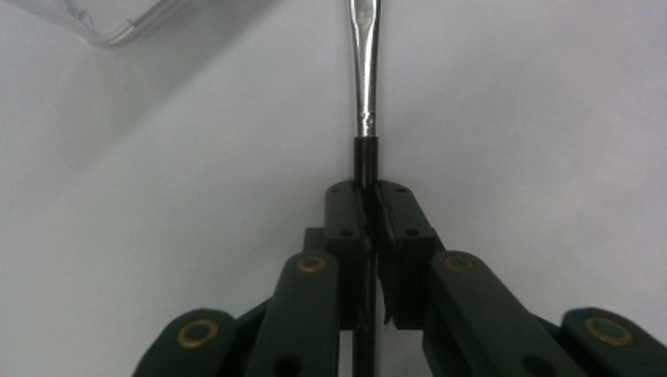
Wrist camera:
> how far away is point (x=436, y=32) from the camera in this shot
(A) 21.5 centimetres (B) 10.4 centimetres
(B) 10.4 centimetres
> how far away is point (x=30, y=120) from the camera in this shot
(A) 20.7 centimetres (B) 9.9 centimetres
(B) 9.9 centimetres
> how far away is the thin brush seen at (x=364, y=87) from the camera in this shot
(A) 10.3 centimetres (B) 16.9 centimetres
(A) 10.3 centimetres
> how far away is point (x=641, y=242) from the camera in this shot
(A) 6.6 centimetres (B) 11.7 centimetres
(B) 11.7 centimetres
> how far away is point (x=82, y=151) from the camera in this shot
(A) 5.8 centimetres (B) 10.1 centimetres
(B) 10.1 centimetres
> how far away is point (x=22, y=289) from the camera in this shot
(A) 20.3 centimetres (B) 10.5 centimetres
(B) 10.5 centimetres
